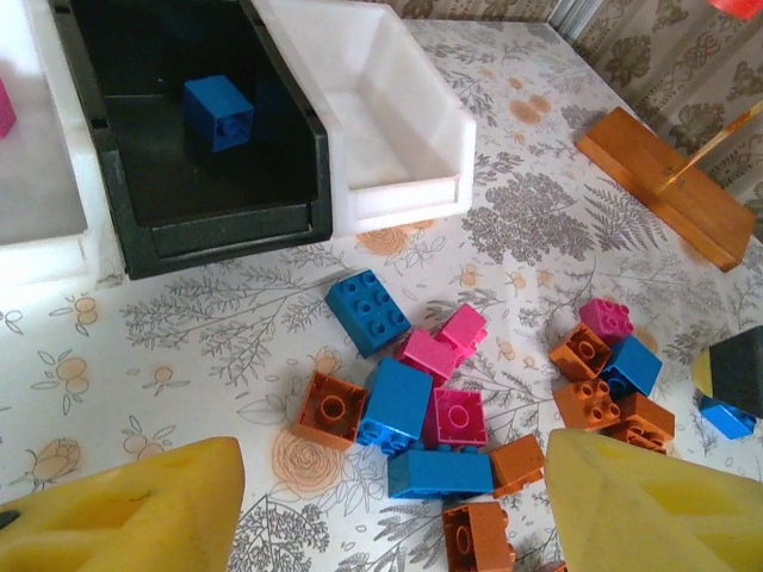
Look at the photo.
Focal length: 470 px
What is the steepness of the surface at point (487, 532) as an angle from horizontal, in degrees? 2 deg
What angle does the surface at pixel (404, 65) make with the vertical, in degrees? 1 deg
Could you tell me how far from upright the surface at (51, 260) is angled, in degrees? 39 deg
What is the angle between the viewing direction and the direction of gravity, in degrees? 38 deg
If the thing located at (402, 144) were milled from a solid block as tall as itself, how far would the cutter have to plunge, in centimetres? 7.6 centimetres
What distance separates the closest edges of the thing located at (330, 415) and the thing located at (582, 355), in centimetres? 15.1 centimetres
